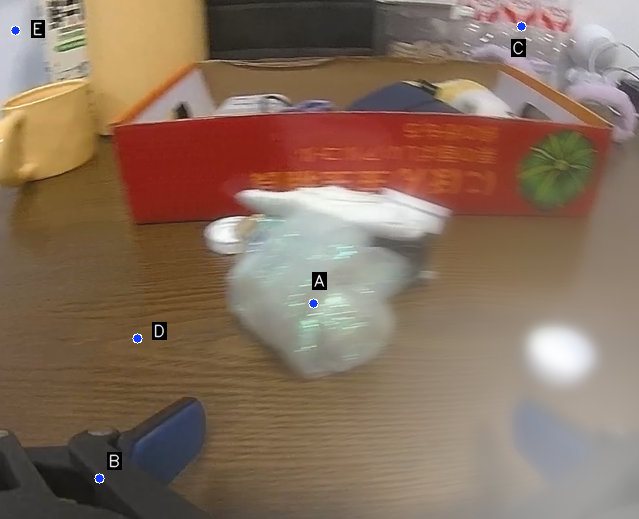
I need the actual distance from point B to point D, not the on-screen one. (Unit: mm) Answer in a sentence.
The segment joining point B and point D has a length of 149 mm.

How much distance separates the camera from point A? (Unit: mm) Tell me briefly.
Point A appears at a camera distance of 173 mm.

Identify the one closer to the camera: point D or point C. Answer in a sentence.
Of point D and point C, the one in front from the camera's view is point D.

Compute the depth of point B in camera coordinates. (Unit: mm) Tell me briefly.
Point B lies at roughly 74 mm from the camera.

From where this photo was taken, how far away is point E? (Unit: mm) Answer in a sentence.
The photo places point E at a depth of 632 mm.

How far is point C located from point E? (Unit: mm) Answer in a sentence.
Point E lies at a distance from point C of about 816 mm.

